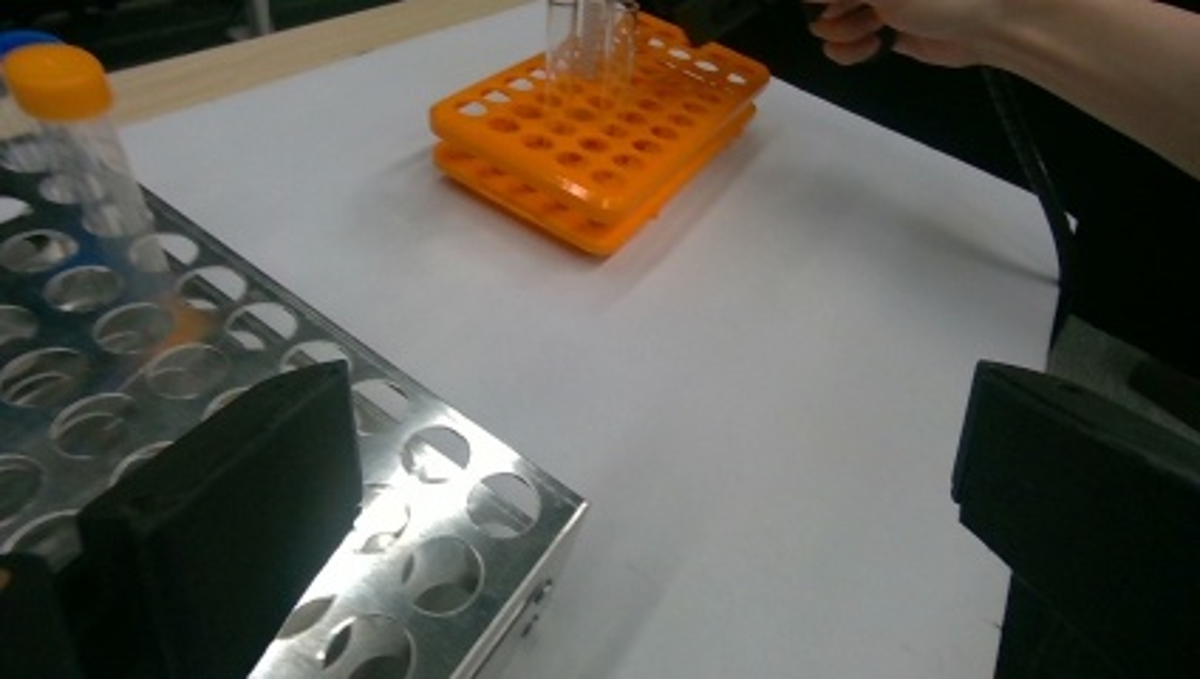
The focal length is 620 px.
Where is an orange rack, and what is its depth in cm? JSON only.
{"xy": [581, 162], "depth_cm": 32.9}
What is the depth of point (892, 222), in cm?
43.2
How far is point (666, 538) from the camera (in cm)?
24.5
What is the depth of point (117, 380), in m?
0.164
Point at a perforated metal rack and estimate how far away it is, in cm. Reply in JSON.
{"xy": [134, 346], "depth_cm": 17.2}
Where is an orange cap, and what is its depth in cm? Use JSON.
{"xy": [55, 77], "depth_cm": 16.0}
